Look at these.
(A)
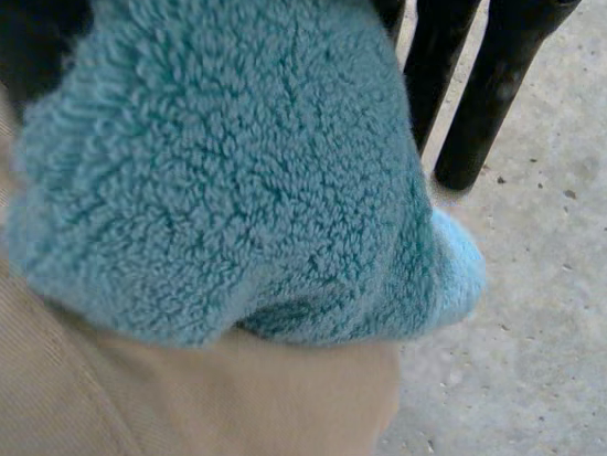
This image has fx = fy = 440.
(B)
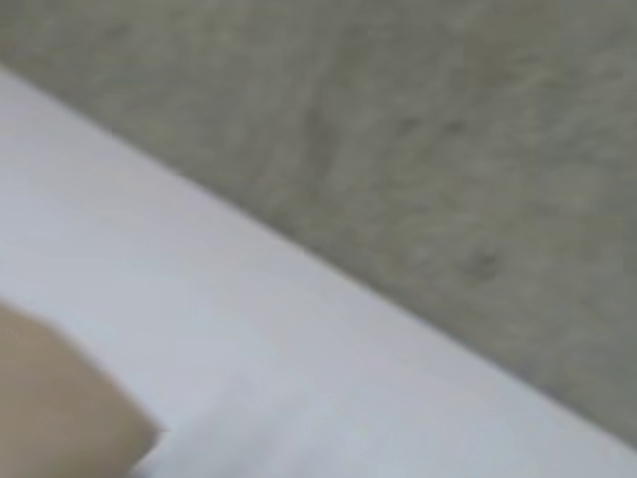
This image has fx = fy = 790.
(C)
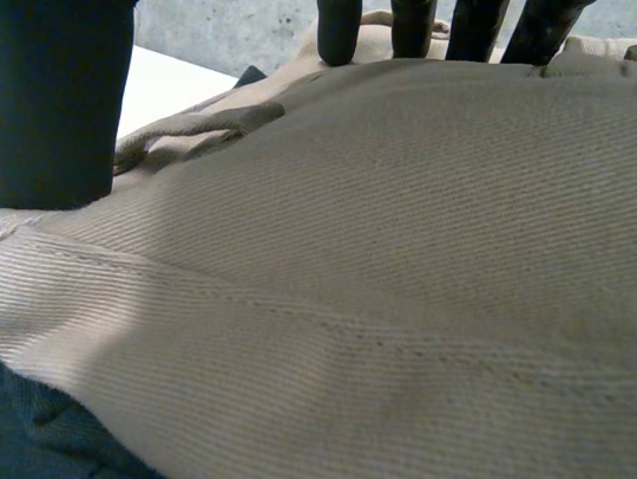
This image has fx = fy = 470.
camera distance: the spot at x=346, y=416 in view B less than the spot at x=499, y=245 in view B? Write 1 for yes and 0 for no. 1
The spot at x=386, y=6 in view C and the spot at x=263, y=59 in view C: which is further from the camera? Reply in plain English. Seen from the camera, of the spot at x=386, y=6 in view C and the spot at x=263, y=59 in view C the further one is the spot at x=263, y=59 in view C.
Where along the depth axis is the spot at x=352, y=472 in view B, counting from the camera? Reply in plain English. The distance from the camera to the spot at x=352, y=472 in view B is 46.8 centimetres.
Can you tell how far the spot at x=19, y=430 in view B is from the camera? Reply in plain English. From where the picture was taken, the spot at x=19, y=430 in view B is about 35.6 centimetres away.
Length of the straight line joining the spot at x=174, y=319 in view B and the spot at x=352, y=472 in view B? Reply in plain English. Taking depth into account, the spot at x=174, y=319 in view B and the spot at x=352, y=472 in view B are 14.9 centimetres apart.
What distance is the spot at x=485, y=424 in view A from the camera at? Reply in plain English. The camera is separated from the spot at x=485, y=424 in view A by 51.8 centimetres.
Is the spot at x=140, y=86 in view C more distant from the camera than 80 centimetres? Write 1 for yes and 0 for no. 0
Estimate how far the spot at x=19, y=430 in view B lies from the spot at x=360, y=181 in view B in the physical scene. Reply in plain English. A straight line from the spot at x=360, y=181 in view B to the spot at x=19, y=430 in view B would be 42.9 centimetres long.
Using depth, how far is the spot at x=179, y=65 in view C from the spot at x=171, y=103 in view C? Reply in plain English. The straight-line distance between the spot at x=179, y=65 in view C and the spot at x=171, y=103 in view C is 20.9 centimetres.
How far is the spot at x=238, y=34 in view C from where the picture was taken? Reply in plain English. The range from the camera to the spot at x=238, y=34 in view C is 53.6 centimetres.
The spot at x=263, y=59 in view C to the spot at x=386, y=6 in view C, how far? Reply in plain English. The vector from the spot at x=263, y=59 in view C to the spot at x=386, y=6 in view C has a length of 15.3 centimetres.
